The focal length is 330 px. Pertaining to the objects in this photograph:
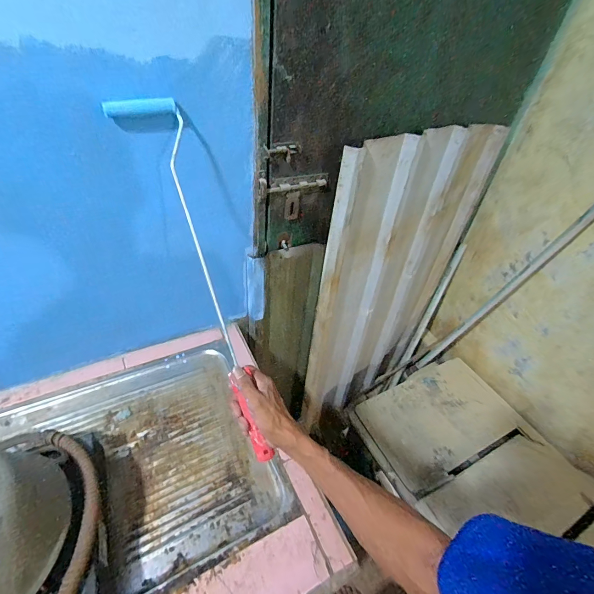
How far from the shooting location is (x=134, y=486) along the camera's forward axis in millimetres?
633

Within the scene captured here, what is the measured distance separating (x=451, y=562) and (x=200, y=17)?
771mm

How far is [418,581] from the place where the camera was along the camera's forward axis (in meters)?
0.36

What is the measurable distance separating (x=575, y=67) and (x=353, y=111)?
2.041ft

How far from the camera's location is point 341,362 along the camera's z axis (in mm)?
1282

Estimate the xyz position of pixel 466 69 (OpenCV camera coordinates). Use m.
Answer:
(0.382, -0.512, 0.748)

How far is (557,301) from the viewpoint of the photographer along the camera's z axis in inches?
41.63

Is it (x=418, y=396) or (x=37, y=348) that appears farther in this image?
(x=418, y=396)

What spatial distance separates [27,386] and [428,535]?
0.85 metres

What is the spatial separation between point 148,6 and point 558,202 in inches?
44.49

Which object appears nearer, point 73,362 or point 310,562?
point 310,562

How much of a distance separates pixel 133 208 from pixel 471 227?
115.2cm

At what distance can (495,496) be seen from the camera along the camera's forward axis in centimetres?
101.5

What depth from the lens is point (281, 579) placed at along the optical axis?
21.68 inches

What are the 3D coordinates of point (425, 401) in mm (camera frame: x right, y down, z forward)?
(495, 402, 1276)

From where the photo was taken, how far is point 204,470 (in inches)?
26.25

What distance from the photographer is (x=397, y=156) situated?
0.78 metres

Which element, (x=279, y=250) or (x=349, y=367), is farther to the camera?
(x=349, y=367)

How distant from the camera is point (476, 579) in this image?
320 millimetres

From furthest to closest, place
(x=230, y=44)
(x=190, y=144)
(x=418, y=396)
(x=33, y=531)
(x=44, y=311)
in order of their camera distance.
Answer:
(x=418, y=396)
(x=44, y=311)
(x=190, y=144)
(x=230, y=44)
(x=33, y=531)

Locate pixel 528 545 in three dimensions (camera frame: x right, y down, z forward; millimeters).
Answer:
(214, 230, 307)

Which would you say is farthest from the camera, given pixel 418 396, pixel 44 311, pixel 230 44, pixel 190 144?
pixel 418 396

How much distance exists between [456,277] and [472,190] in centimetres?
38.7
